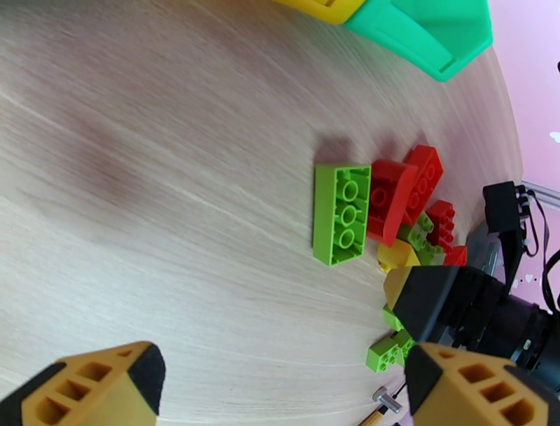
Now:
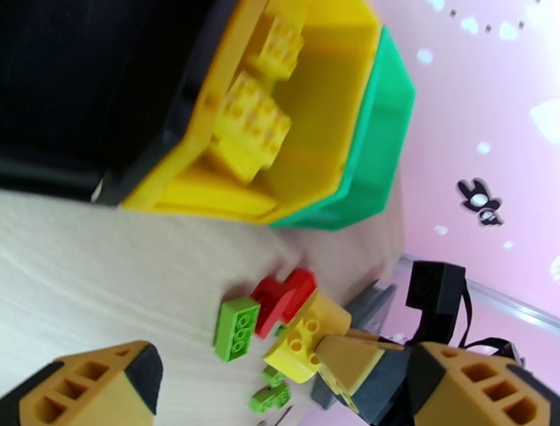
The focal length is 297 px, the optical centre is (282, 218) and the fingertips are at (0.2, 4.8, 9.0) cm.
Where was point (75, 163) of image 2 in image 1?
out of view
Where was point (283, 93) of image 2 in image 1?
out of view
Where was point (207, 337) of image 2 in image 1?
[303, 234]
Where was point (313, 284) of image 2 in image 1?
[438, 165]
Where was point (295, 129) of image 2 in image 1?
out of view
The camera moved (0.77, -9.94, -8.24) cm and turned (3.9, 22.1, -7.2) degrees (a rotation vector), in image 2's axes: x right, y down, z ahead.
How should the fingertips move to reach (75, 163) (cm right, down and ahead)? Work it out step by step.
Match in image 1: out of view, so can't triangulate
Depth ≈ 9.5 cm
Right of the camera ≈ -8.4 cm
Down from the camera ≈ -2.2 cm
From the fingertips = (right, down, depth) − fingertips = (-8.4, -2.2, 9.5) − (0.2, 4.8, 9.0) = (-8.6, -7.0, 0.5) cm
Is that point where the fingertips would close? no
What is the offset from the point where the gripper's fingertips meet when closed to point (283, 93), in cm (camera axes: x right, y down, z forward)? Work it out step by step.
Match in image 1: out of view, so can't triangulate
Depth ≈ 21.7 cm
Right of the camera ≈ 0.1 cm
Down from the camera ≈ -9.8 cm
From the fingertips = (right, down, depth) − fingertips = (0.1, -9.8, 21.7) − (0.2, 4.8, 9.0) = (-0.1, -14.6, 12.7) cm
Is that point where the fingertips would close? no
